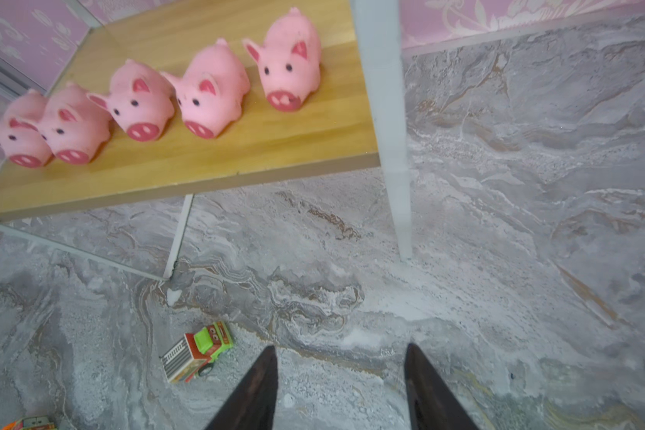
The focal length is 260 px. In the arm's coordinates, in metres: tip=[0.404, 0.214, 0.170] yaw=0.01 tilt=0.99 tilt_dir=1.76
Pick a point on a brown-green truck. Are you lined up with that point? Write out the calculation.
Brown-green truck: at (197, 352)
Where the gripper would land if lowered vertically: (383, 364)
Offset right in the image ≈ -0.164 m
Offset up in the image ≈ 0.007 m
Image right, in the arm's axes = (cos(yaw), sin(yaw)) = (cos(0.01), sin(0.01)) = (1.000, 0.010)
Image up, in the arm's axes = (-sin(yaw), cos(yaw)) = (-0.010, 1.000)
Move = offset right × image right + offset up × image up = -0.164 × (1.000, 0.010) + 0.007 × (-0.010, 1.000) = (-0.164, 0.005) m
Target = tip + move = (0.404, 0.214) + (-0.164, 0.005) = (0.240, 0.219) m
Length of the move = √((-0.164)² + 0.005²) = 0.164 m
Lined up (within 0.02 m)? 0.164 ≥ 0.02, so no
